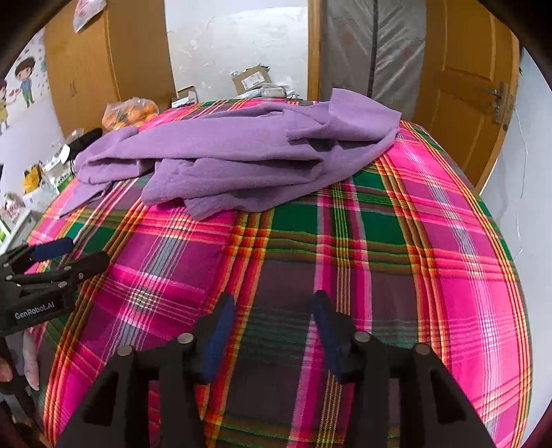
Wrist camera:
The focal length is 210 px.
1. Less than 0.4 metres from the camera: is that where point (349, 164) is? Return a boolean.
True
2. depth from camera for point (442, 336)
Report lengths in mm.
99 millimetres
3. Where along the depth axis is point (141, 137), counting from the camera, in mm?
222 millimetres
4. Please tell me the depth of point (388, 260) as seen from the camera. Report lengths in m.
0.142 metres
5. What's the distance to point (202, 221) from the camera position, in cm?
17.7 centimetres
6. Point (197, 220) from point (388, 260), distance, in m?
0.156 metres
